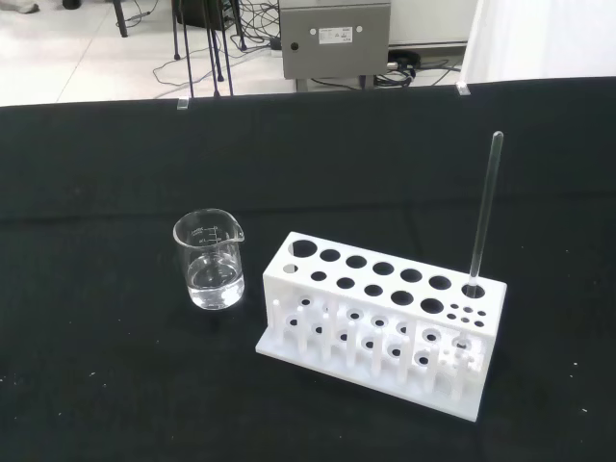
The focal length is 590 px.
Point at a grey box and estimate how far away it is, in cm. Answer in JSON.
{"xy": [320, 48], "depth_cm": 244.1}
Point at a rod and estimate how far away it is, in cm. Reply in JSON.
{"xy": [497, 139], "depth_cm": 47.3}
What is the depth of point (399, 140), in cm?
93.7
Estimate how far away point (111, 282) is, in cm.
70.7
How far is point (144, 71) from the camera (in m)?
2.850
